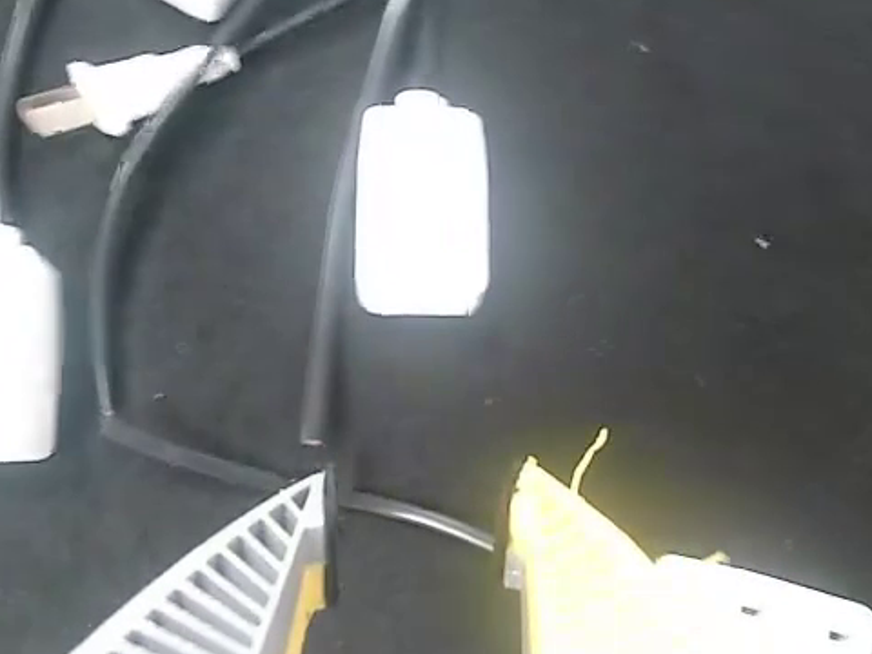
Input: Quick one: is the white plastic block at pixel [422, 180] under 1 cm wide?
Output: no
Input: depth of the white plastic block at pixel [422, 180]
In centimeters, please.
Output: roughly 21.0 cm
